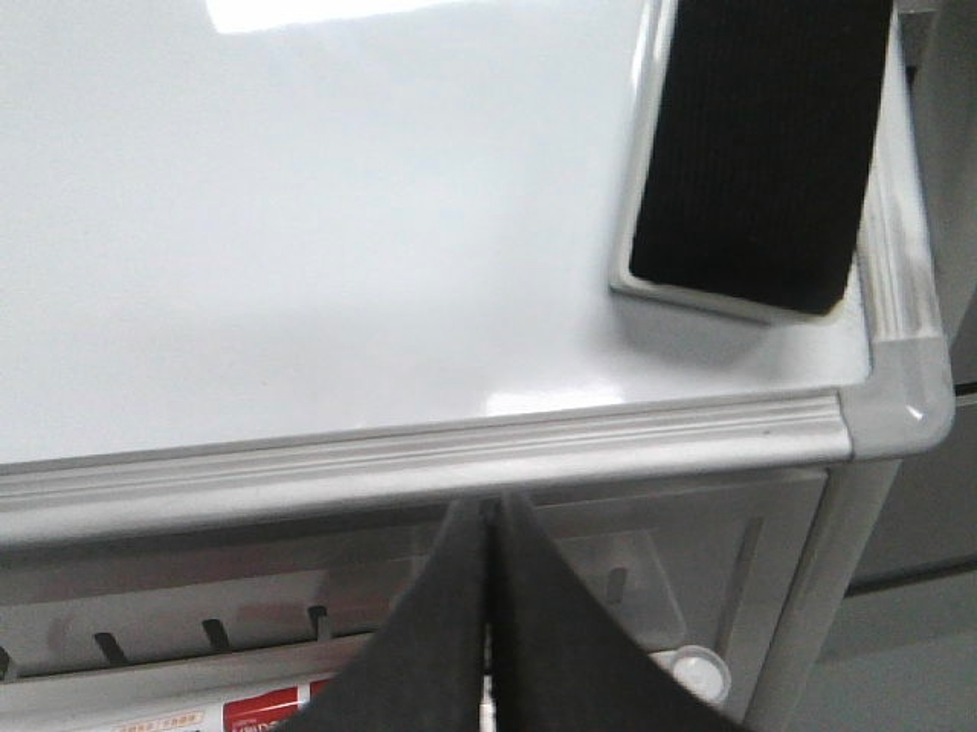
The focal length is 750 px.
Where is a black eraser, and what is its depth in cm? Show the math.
Location: (757, 144)
Opposite edges: (640, 127), (871, 169)
Apparent span = √((871 − 640)² + (169 − 127)²) = 235 px
Actual span ≈ 5.3 cm
Distance = focal length × actual span ÷ apparent span = 750 × 5.3 ÷ 235 = 16.9 cm
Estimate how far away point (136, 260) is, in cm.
18.7
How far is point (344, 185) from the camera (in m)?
0.19
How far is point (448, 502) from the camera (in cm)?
19.1
